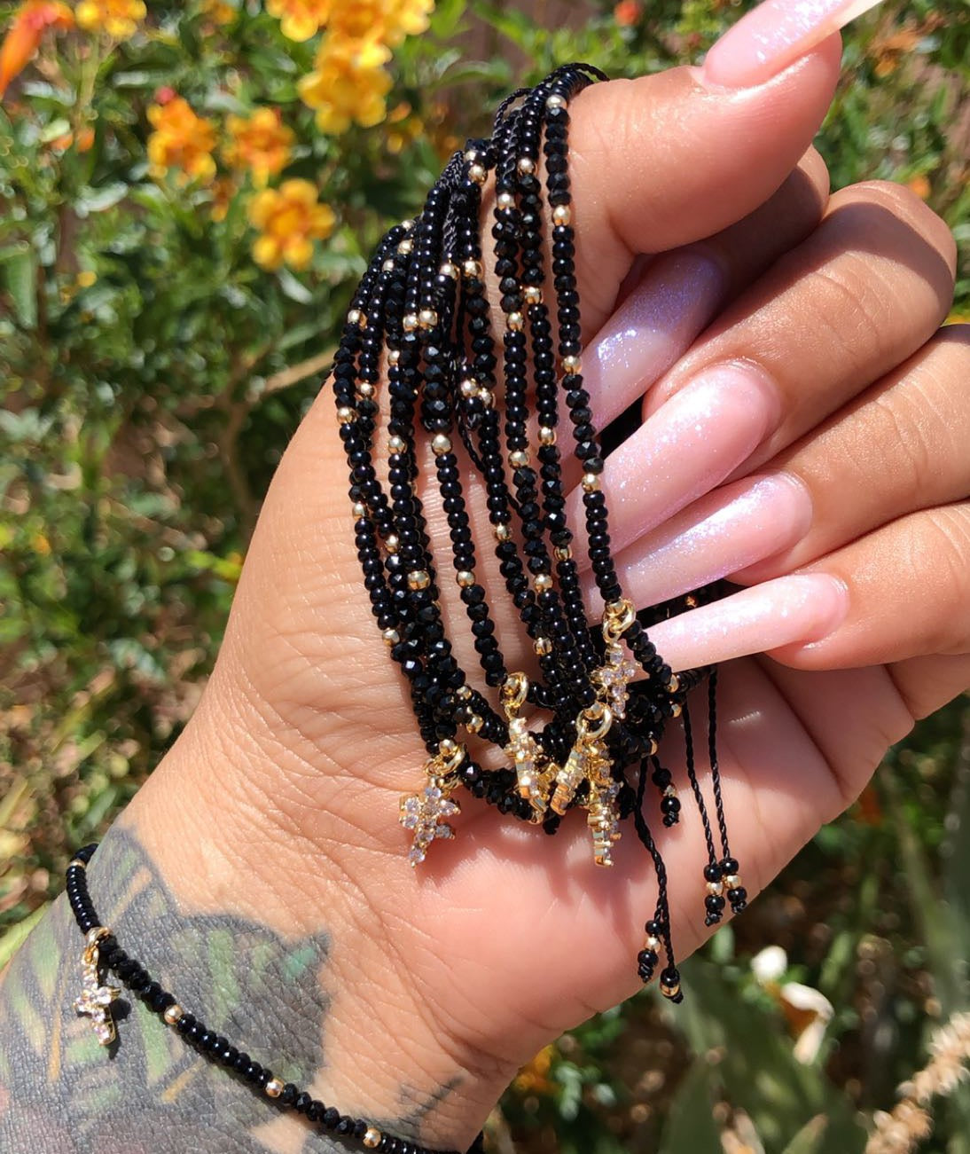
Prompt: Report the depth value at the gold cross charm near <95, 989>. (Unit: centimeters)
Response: Around 17 centimeters.

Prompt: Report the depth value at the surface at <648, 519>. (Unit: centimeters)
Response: Around 15 centimeters.

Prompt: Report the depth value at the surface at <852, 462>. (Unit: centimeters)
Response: Around 15 centimeters.

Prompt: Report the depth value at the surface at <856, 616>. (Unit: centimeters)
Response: Around 15 centimeters.

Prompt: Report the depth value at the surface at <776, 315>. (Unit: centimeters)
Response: Around 15 centimeters.

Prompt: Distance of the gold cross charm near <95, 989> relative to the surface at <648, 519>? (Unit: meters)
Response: Around 0.10 meters.

